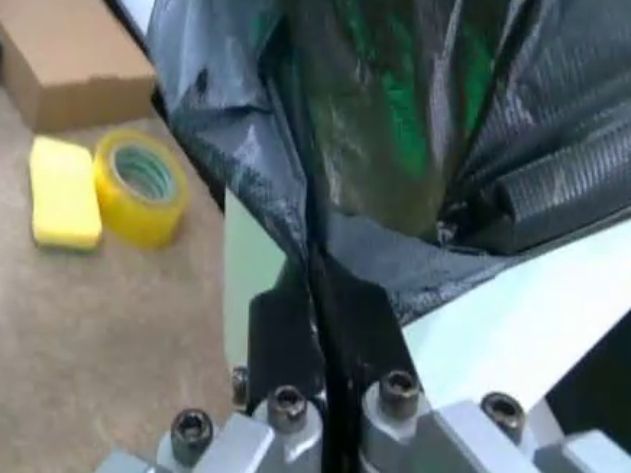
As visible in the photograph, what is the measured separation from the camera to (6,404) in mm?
361

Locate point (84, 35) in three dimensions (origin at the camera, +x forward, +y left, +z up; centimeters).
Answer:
(62.0, 31.7, 20.8)

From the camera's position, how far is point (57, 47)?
1.882 ft

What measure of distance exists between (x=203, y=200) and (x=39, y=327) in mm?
311

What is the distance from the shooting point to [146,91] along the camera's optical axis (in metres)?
0.68

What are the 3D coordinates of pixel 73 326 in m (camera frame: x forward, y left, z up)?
(0.441, 0.243, -0.067)

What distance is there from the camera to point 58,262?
472 millimetres

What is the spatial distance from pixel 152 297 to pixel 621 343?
1.499 feet

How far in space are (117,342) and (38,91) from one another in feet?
0.83

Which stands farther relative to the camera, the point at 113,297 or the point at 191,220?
the point at 191,220

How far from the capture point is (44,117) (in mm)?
549

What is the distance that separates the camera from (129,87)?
2.116ft

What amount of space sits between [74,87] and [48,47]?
0.171ft

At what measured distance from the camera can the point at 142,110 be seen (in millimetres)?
694

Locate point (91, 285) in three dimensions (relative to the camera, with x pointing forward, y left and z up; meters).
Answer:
(0.484, 0.244, -0.040)

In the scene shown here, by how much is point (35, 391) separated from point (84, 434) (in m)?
0.05

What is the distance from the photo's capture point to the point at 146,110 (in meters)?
0.70

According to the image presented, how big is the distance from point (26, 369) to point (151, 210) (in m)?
0.21

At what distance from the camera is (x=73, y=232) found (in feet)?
1.58

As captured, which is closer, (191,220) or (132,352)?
(132,352)
